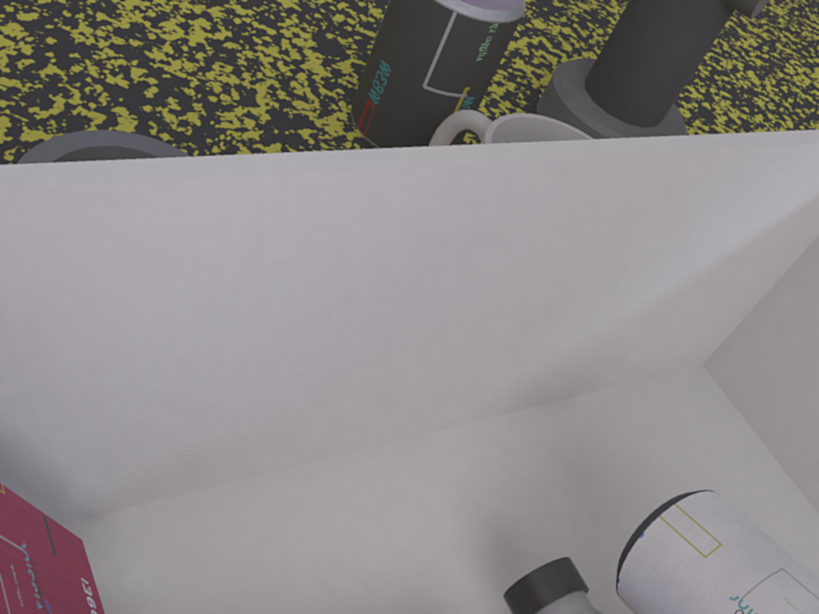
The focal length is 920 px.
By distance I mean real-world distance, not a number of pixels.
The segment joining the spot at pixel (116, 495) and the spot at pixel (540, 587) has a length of 15.9 cm.
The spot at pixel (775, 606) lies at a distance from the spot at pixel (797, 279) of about 22.9 cm.
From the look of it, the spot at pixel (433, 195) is 28.5 cm from the camera.
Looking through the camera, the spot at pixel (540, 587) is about 33.5 cm away.
